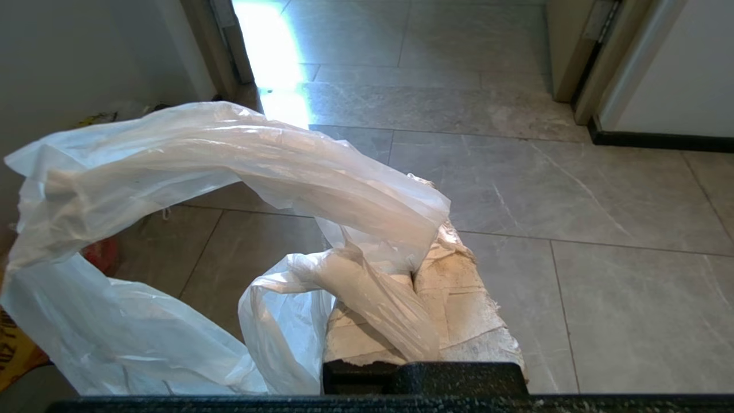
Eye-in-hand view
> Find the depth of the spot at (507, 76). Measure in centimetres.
In this image, the depth of the spot at (507, 76) is roughly 134.9 centimetres.
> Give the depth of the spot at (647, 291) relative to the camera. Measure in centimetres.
The spot at (647, 291) sits 78.5 centimetres from the camera.
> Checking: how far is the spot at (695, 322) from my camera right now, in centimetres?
Relative to the camera, the spot at (695, 322) sits at a depth of 73.7 centimetres.
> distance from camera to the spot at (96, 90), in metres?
Relative to the camera, the spot at (96, 90) sits at a depth of 0.993 metres.
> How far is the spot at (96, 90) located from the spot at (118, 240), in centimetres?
The real-world distance between the spot at (96, 90) and the spot at (118, 240) is approximately 41.8 centimetres.
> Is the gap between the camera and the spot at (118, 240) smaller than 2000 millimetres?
Yep
